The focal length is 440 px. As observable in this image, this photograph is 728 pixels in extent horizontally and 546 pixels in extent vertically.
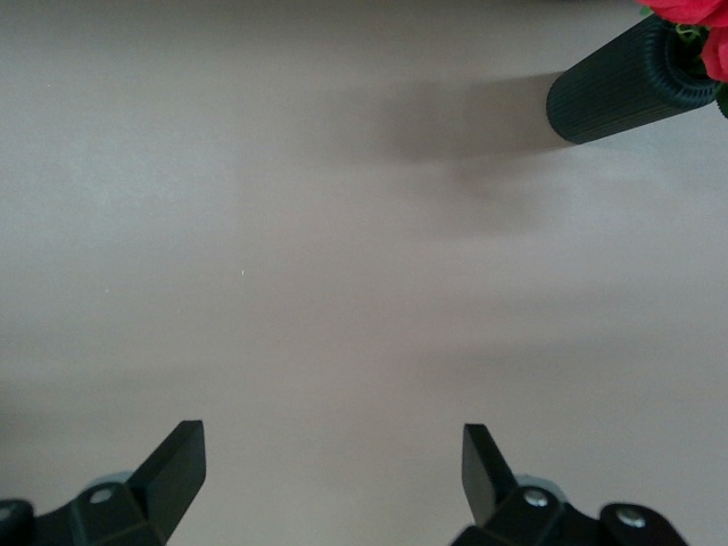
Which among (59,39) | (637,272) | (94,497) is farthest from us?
(637,272)

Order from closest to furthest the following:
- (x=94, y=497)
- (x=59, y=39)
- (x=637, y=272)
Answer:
(x=94, y=497)
(x=59, y=39)
(x=637, y=272)

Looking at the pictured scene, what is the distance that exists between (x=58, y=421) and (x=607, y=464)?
2.502 feet

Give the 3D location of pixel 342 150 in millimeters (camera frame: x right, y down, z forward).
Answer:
(-30, -157, 558)

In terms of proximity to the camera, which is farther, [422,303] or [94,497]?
[422,303]

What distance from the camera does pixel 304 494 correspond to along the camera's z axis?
1.996 ft

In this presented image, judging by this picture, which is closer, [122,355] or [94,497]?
[94,497]

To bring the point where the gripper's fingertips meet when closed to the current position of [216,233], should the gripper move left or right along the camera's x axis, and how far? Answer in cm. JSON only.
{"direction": "left", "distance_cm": 18.0}

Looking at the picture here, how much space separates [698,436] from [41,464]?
3.017 ft

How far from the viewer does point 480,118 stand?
56.4cm

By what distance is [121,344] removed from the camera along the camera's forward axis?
1.863 ft

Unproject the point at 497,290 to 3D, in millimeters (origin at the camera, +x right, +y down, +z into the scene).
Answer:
(176, 21, 592)

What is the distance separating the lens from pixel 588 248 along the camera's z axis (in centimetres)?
59.4

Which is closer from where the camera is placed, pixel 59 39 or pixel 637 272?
pixel 59 39

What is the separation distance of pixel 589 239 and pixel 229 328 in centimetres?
49.6

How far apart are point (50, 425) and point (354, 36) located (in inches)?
25.11

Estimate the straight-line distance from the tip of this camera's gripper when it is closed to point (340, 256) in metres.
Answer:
0.419

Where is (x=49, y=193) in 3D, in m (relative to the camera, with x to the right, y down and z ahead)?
(-0.393, -0.100, 0.540)

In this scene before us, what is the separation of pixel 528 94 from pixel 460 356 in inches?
13.97

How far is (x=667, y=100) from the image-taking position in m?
0.394

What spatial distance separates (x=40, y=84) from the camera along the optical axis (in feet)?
1.723

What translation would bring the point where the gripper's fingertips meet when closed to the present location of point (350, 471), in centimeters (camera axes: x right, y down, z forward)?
(-1.1, 21.3, 44.4)

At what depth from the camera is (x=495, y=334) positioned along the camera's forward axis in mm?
599

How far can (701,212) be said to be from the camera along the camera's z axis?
599 millimetres

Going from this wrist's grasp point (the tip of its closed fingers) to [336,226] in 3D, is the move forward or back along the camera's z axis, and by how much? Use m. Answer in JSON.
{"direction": "forward", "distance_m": 0.405}

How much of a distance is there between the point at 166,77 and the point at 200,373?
375mm

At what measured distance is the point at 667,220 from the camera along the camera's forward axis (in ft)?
1.959
